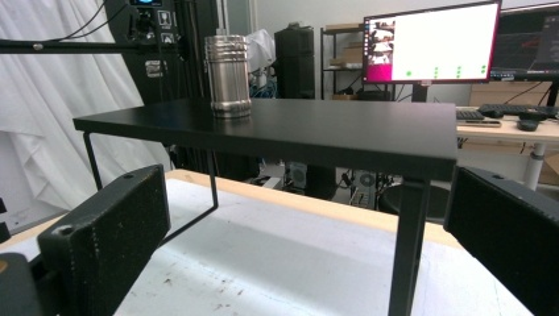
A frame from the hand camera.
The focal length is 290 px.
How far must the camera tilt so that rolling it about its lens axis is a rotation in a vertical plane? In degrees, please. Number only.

17

